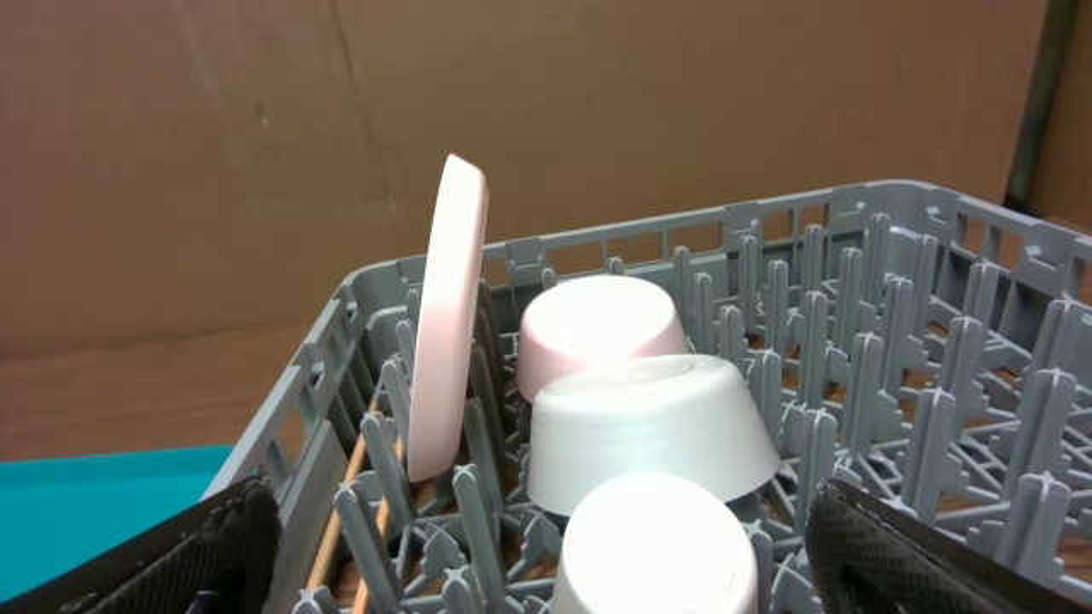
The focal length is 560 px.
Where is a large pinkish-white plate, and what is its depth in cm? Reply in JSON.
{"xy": [453, 270], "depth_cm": 24.8}
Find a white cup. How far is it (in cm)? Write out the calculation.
Position in the image: (657, 555)
Opposite edges: (563, 544), (749, 544)
Span in the image = 749 - 563 = 186 px
Real span ≈ 5.4 cm
Depth = focal length × real span / span in the image = 560 × 5.4 / 186 = 16.3 cm
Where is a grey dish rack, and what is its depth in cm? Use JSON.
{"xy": [900, 340], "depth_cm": 38.6}
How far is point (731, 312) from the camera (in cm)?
34.8
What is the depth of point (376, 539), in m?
0.252
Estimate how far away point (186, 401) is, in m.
0.521
